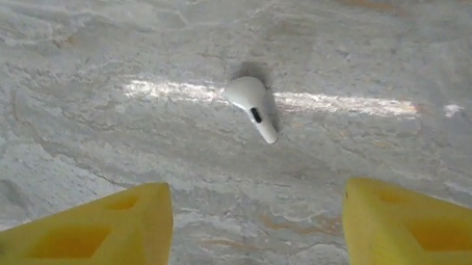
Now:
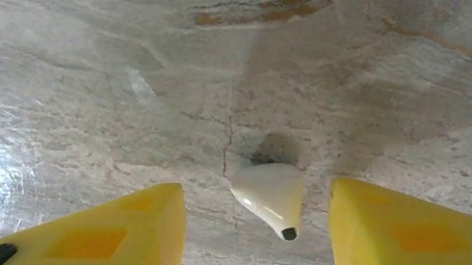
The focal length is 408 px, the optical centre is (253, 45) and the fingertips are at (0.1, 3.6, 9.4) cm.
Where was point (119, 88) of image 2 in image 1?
[167, 41]
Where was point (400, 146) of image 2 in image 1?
[317, 62]
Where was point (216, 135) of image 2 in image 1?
[217, 67]
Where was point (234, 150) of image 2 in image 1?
[228, 76]
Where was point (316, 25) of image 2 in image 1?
out of view
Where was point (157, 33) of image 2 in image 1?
[182, 6]
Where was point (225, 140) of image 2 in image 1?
[222, 70]
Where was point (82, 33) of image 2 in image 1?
[151, 11]
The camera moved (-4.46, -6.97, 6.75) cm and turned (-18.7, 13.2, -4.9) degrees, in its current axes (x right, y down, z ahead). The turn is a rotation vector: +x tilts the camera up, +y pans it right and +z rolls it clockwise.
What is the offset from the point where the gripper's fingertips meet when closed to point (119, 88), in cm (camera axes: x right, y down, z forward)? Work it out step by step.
In image 1: (167, 41)
Lens distortion: small
Corrected for the turn = (167, 41) rotated by (18.7, -13.2, 4.9) degrees = (59, -118)
Parallax in y = -118 - 88 = -206 px
Pixels from centre = -118 - 45 = -163 px
Depth = (focal length × move down - pixels from centre × move ahead) / parallax = (408 × (-6.97) - (-163) × 6.75) / (-206) = (-2843.76 - (-1100.25)) / (-206) = -1743.51 / (-206) = 8.5 cm
Right of the camera = (x - centre x) × depth / focal length = (119 - 253) × 8.5 / 408 = -2.8 cm
Down from the camera = (y - centre y) × depth / focal length = (88 - 45) × 8.5 / 408 = 0.9 cm
From the fingertips = (right, down, depth) - fingertips = (-2.8, 0.9, 8.5) - (0.1, 3.6, 9.4) = (-2.9, -2.7, -0.9) cm
If I closed now, would that point be between the fingertips? no
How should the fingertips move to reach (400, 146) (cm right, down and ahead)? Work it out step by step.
In image 1: (317, 62)
Lens distortion: small
Corrected for the turn = (317, 62) rotated by (18.7, -13.2, 4.9) degrees = (227, -73)
Parallax in y = -73 - 146 = -219 px
Pixels from centre = -73 - 45 = -118 px
Depth = (focal length × move down - pixels from centre × move ahead) / parallax = (408 × (-6.97) - (-118) × 6.75) / (-219) = (-2843.76 - (-796.5)) / (-219) = -2047.26 / (-219) = 9.3 cm
Right of the camera = (x - centre x) × depth / focal length = (400 - 253) × 9.3 / 408 = 3.4 cm
Down from the camera = (y - centre y) × depth / focal length = (146 - 45) × 9.3 / 408 = 2.3 cm
From the fingertips = (right, down, depth) - fingertips = (3.4, 2.3, 9.3) - (0.1, 3.6, 9.4) = (3.3, -1.3, -0.1) cm
If I closed now, would that point be between the fingertips? maybe
